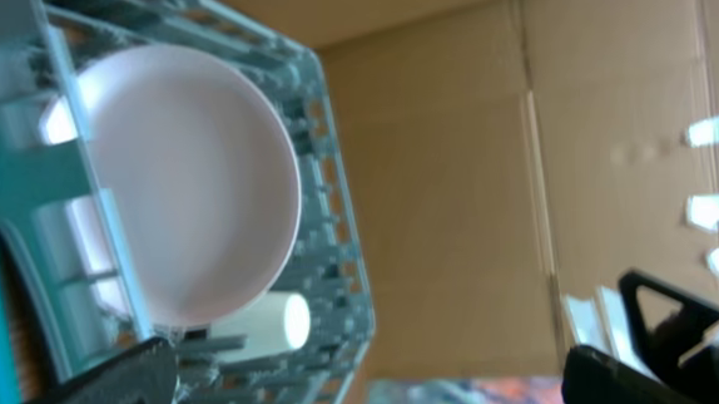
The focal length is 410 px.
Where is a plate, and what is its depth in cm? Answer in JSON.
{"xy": [189, 187], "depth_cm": 28.8}
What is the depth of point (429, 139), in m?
0.85
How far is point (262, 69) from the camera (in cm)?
60.2
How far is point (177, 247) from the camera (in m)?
0.29
